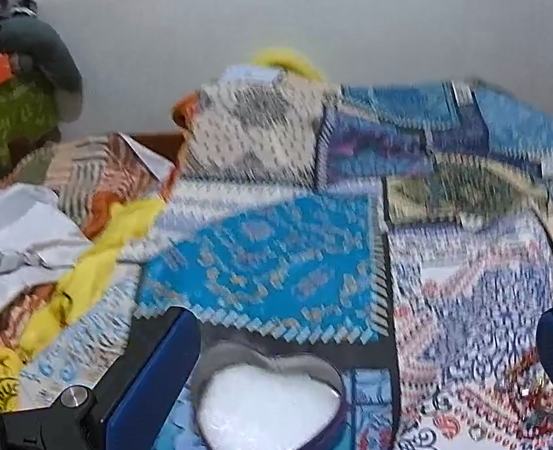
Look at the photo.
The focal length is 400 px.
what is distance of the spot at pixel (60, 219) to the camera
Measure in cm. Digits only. 78.8
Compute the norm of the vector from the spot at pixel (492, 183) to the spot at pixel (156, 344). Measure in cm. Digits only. 53.5
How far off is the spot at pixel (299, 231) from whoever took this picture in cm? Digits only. 43.0
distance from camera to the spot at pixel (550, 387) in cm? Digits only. 19.6
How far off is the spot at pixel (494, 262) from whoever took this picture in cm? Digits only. 31.1
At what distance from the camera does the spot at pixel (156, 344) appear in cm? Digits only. 9.6
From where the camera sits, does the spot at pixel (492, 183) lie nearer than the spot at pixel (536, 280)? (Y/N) N
